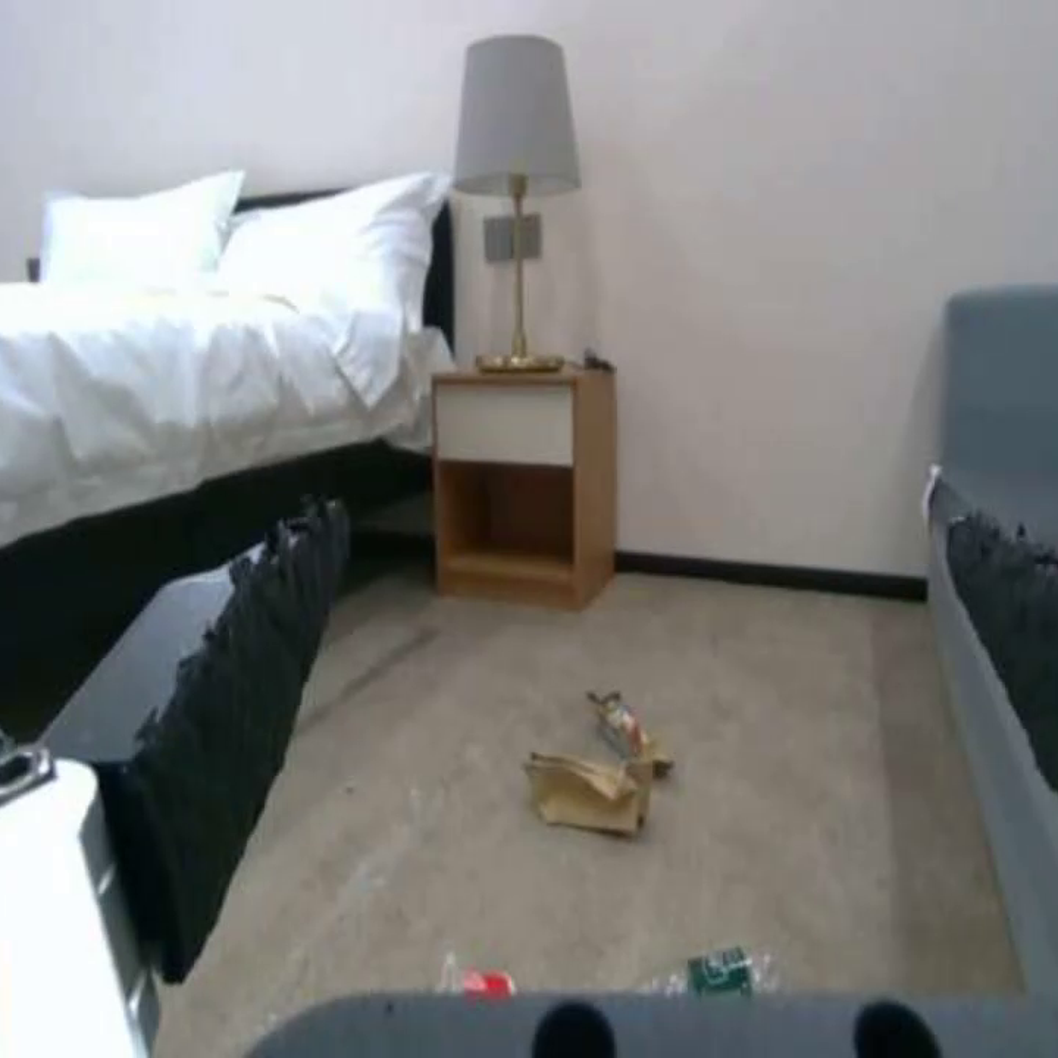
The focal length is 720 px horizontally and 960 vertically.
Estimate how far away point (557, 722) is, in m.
1.284
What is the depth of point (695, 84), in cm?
184.3
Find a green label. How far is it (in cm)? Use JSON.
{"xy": [722, 972], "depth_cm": 68.9}
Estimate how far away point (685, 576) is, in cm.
202.0
